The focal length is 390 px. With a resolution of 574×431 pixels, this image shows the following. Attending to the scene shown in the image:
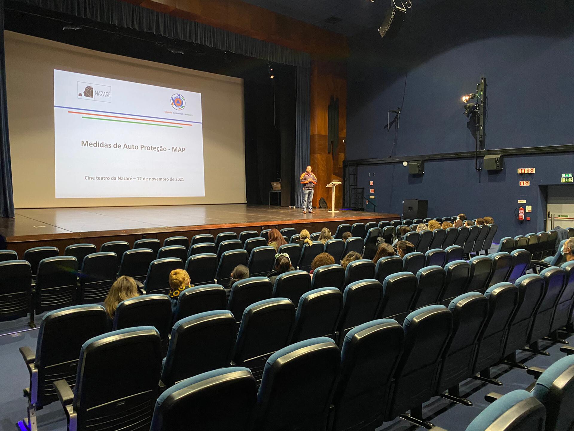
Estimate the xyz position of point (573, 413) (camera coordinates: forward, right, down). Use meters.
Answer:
(1.34, 0.99, 0.69)

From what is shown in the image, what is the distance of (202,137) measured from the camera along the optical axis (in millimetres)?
13078

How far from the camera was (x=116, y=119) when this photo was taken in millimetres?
11125

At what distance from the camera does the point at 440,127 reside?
39.0ft

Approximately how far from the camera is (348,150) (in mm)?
14844

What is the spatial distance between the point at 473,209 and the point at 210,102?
9.21 metres

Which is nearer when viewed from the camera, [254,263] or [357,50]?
[254,263]

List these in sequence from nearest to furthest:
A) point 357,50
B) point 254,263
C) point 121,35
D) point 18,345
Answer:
1. point 18,345
2. point 254,263
3. point 121,35
4. point 357,50

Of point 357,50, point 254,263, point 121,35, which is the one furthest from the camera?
point 357,50

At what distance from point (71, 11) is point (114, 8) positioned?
98 centimetres

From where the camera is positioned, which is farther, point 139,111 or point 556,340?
point 139,111

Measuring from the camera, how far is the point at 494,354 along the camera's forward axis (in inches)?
112

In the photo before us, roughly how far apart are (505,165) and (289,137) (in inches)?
285

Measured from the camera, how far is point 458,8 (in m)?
11.3

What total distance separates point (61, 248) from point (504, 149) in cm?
1054

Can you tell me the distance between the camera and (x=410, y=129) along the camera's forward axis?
1271 cm

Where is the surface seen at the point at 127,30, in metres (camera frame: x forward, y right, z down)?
(10.39, -4.29, -4.96)

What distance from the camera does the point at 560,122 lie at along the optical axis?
31.0 feet

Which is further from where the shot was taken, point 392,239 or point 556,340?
point 392,239

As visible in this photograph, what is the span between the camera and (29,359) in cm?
230

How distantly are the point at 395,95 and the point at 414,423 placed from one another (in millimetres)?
12431

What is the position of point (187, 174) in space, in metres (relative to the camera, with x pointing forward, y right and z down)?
(12.70, -3.27, -1.35)

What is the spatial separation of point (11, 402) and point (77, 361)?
77 centimetres
